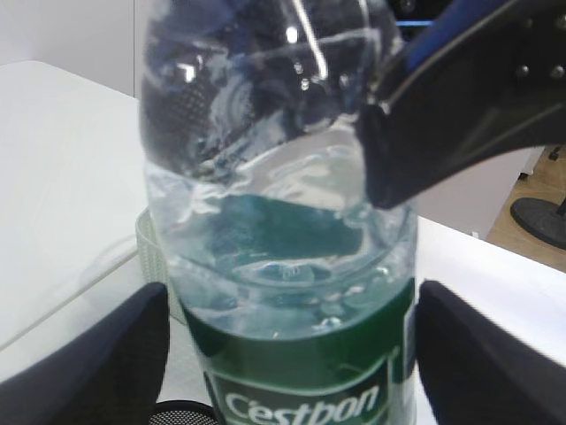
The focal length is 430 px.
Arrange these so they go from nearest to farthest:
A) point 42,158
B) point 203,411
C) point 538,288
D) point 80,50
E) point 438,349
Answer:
1. point 438,349
2. point 203,411
3. point 538,288
4. point 42,158
5. point 80,50

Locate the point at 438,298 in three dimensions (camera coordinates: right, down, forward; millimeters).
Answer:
(37, 24, 105)

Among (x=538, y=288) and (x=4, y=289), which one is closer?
(x=4, y=289)

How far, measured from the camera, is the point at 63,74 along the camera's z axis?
3.035 feet

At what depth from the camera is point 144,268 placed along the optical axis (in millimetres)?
416

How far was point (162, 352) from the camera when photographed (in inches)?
4.48

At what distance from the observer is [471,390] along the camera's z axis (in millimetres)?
87

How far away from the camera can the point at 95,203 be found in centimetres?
57.7

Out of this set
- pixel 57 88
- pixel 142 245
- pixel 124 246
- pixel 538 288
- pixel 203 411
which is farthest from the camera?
pixel 57 88

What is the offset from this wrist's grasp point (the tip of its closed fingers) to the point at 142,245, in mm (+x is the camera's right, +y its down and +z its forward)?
(-131, 12, 276)

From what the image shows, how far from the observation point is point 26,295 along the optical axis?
0.434 m

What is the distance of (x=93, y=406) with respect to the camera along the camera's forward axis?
0.077m

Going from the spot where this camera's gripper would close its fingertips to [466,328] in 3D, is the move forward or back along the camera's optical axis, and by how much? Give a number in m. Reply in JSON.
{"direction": "back", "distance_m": 0.029}

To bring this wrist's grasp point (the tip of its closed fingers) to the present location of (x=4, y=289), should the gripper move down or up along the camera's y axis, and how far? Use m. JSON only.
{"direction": "down", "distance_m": 0.059}

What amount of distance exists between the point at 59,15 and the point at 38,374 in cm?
107.8

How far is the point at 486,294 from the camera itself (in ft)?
1.831

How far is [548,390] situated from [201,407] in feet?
0.769

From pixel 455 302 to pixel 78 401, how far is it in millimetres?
82

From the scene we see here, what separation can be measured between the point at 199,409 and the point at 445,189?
1.629 m

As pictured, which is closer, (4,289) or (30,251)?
(4,289)

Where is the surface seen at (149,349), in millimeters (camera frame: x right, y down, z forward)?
(-32, 36, 104)

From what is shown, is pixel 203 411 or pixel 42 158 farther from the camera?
pixel 42 158

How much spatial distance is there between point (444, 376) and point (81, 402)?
0.248 feet

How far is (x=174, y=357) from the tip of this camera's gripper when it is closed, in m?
0.325

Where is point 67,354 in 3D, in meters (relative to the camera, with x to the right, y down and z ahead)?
(-0.041, 0.030, 0.083)

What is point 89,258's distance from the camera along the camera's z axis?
491mm

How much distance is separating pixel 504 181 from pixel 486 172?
7.8cm
